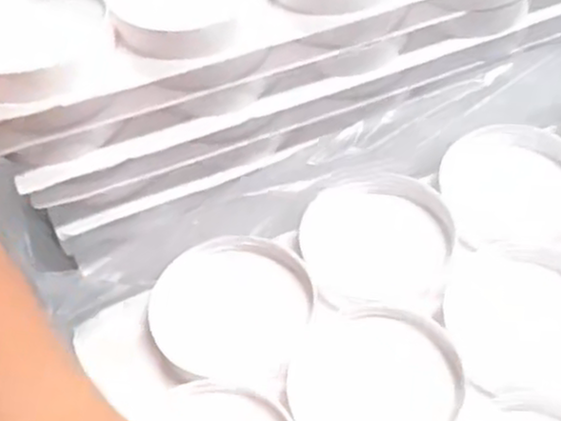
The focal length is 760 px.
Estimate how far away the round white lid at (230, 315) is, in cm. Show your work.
Edges: (148, 306), (314, 306)
Physical span ~ 7.9 cm
Span in pixels = 314 - 148 = 166 px
Distance = focal length * physical span / span in pixels = 760 * 7.9 / 166 = 36.2 cm
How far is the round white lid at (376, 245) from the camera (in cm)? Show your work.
Edges: (298, 243), (454, 243)
Physical span ~ 7.9 cm
Span in pixels = 454 - 298 = 156 px
Distance = focal length * physical span / span in pixels = 760 * 7.9 / 156 = 38.5 cm
